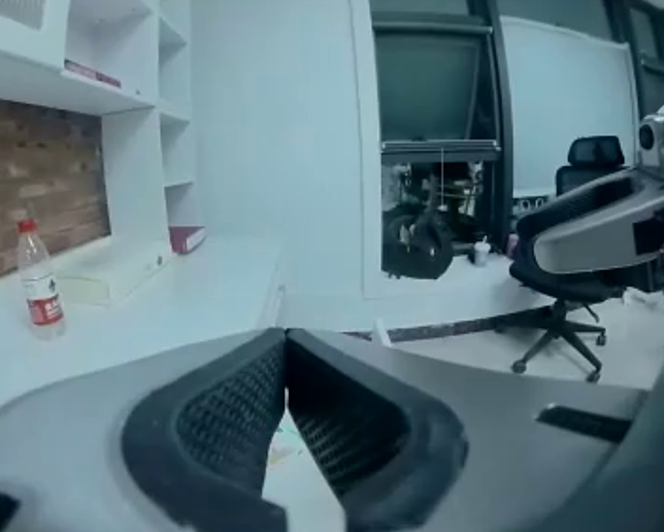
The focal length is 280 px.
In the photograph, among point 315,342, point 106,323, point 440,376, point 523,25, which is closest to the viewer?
point 440,376

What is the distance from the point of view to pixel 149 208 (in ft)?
2.595

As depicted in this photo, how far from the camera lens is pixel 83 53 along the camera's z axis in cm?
52.4

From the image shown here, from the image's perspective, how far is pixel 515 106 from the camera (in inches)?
65.10

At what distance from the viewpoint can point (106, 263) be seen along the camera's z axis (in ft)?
2.017

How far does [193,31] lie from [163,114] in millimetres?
748

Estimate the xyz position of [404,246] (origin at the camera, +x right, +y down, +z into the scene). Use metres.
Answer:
(0.414, -0.104, 1.638)

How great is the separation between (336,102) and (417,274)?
1040 millimetres

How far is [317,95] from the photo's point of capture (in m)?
1.220

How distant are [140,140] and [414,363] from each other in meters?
0.970

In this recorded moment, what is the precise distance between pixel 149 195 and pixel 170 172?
0.275 m

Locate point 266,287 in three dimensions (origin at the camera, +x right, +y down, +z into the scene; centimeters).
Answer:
(-15.8, 5.7, 69.9)

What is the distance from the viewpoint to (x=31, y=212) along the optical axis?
1.727ft

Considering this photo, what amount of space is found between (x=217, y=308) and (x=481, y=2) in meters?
2.411

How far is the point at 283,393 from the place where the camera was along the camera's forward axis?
0.371 ft

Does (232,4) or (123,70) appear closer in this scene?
(123,70)

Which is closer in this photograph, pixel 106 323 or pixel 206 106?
pixel 106 323

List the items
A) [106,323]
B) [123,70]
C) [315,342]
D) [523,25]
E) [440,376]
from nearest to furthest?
[440,376]
[315,342]
[106,323]
[123,70]
[523,25]

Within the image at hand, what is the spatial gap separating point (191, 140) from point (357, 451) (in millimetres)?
1194

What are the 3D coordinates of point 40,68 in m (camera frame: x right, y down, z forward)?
(-0.511, -0.318, 0.259)

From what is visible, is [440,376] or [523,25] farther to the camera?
[523,25]

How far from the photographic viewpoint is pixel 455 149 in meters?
1.671

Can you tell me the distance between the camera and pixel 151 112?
0.680 m
